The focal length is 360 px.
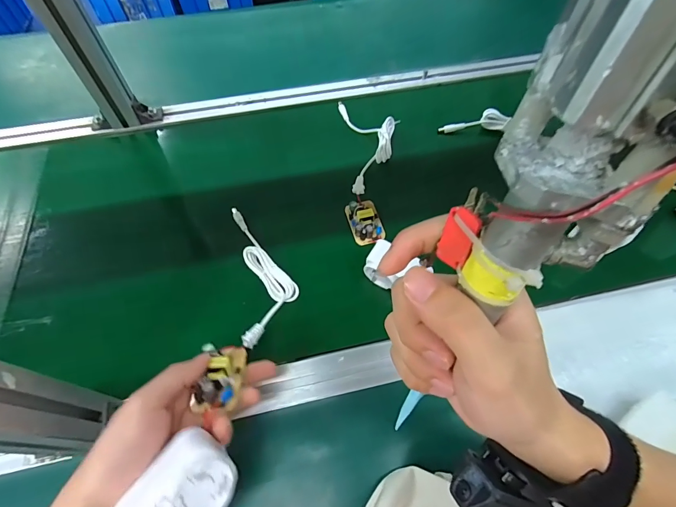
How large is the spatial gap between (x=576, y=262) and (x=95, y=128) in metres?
0.649

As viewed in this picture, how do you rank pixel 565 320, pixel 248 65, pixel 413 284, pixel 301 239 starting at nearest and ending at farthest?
pixel 413 284, pixel 565 320, pixel 301 239, pixel 248 65

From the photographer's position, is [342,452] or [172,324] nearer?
[342,452]

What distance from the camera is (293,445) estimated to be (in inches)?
13.01

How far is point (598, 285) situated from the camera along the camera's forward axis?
1.697 feet

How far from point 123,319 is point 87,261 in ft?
0.320

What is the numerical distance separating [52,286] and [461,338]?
50.4 centimetres

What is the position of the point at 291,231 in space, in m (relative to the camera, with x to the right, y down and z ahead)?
(-0.072, -0.034, 0.549)

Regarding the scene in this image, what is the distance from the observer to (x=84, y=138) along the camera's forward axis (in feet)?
1.747

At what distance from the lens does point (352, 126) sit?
1.817ft

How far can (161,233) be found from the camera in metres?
0.599

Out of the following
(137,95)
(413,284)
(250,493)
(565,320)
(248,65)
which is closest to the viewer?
(413,284)

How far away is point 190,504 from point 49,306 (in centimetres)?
35.0

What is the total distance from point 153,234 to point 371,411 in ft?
1.497

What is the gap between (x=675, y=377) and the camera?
0.351 metres

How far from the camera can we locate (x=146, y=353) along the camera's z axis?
1.798ft

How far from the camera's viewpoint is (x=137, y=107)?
0.545 metres

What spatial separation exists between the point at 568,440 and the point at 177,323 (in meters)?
0.566

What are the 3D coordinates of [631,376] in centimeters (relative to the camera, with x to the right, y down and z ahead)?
(28.8, 12.1, 35.3)

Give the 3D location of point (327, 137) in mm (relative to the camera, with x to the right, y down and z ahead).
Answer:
(-16, -181, 559)

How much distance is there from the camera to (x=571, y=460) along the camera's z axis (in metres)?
0.176

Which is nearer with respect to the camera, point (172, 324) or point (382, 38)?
point (172, 324)

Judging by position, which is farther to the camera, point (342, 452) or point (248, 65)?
point (248, 65)
